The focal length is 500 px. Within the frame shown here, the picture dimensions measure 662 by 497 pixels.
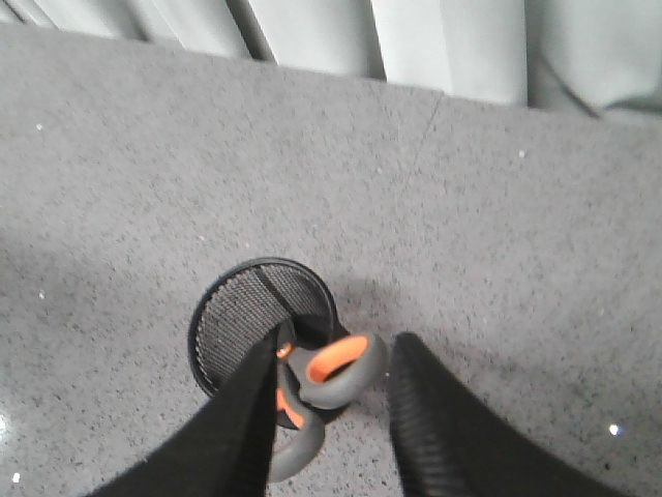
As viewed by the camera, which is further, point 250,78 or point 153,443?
point 250,78

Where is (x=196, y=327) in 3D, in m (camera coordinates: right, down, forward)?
(-0.080, 0.052, 0.294)

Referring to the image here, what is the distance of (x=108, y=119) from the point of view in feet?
1.753

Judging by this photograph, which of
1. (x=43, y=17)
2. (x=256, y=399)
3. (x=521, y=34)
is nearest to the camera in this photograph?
(x=256, y=399)

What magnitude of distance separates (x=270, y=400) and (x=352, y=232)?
0.318 m

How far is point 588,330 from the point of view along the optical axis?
338mm

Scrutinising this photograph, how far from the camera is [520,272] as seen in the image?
0.365m

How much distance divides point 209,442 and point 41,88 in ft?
2.069

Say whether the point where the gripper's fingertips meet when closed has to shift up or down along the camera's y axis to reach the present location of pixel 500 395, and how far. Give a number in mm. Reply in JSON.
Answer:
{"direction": "down", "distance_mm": 70}

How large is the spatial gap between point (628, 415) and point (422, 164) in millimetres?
231

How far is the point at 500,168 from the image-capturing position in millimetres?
408

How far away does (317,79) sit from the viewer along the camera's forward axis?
49.6cm

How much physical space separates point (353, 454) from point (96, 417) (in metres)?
0.196

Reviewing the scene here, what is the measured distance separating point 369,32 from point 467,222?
8.24 inches

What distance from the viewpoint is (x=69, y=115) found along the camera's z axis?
1.806ft

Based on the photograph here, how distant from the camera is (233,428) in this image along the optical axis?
0.077 meters

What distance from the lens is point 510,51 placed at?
41.3cm

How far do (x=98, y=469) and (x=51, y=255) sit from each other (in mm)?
201

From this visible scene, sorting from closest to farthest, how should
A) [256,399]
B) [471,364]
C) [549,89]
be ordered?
[256,399], [471,364], [549,89]

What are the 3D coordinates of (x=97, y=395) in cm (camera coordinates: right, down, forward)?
(-18.1, 12.0, 39.0)

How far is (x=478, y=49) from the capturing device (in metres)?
0.414

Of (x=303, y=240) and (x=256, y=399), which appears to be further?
(x=303, y=240)

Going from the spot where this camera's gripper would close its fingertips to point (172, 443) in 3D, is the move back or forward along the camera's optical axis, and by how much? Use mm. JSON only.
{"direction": "back", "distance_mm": 43}

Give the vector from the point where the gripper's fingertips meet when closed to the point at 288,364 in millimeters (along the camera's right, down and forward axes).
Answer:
(-23, 29, 126)

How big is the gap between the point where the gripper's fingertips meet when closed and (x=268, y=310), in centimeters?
22.1

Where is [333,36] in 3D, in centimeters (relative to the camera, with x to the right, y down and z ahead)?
(-0.1, -18.9, 47.8)

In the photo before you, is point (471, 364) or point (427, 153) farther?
point (427, 153)
